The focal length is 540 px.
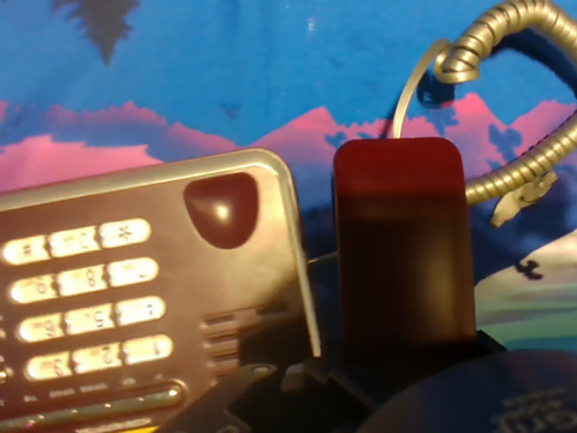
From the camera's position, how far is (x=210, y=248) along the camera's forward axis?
0.836ft

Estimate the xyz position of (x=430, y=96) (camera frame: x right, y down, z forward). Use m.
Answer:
(0.071, -0.060, 0.270)

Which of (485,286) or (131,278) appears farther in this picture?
(485,286)

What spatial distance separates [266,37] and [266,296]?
0.410 feet

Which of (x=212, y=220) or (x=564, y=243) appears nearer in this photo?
(x=212, y=220)

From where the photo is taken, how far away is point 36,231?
0.259 metres

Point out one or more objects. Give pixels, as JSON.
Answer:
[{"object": "maroon handset", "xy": [403, 235]}]

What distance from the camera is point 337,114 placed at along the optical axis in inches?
10.75

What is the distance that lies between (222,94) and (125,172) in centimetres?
6.1

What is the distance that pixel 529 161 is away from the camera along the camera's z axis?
26.4cm

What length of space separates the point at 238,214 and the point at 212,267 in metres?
0.028

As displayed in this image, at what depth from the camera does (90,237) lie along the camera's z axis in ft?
0.843

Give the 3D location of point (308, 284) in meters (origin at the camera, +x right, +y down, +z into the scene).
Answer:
(0.009, 0.032, 0.255)

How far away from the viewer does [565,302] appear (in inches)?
11.42

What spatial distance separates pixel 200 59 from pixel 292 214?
9.0 centimetres

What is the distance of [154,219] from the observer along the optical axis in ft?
0.838

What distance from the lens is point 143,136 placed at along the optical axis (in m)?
0.277
